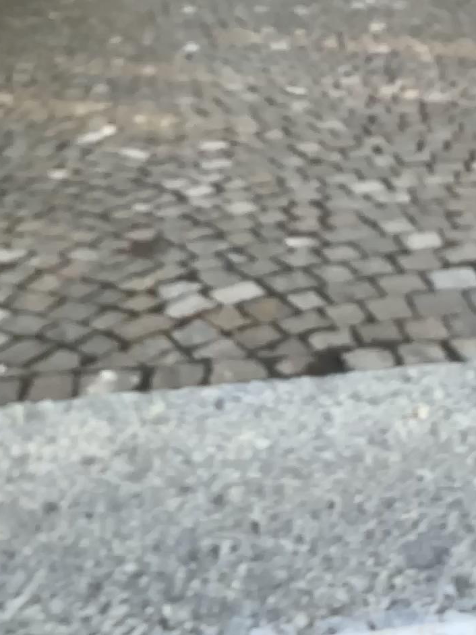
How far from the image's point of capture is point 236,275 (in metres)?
2.30

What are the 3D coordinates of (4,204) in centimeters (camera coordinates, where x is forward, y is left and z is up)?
(287, 62, 30)

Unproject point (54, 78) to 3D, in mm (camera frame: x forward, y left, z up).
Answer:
(4317, 738, 956)

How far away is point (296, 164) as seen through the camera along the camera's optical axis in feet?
9.99

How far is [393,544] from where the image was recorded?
1.42 metres

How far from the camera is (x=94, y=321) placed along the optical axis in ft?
6.98

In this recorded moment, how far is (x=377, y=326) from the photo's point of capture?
2.04 m

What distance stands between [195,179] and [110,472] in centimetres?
147

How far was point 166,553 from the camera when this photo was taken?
1433 millimetres

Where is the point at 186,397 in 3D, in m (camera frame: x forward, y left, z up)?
(1.83, 0.09, -0.13)

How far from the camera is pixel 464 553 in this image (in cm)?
140

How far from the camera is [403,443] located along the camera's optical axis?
1654 millimetres

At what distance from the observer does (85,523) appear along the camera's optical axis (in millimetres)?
1507
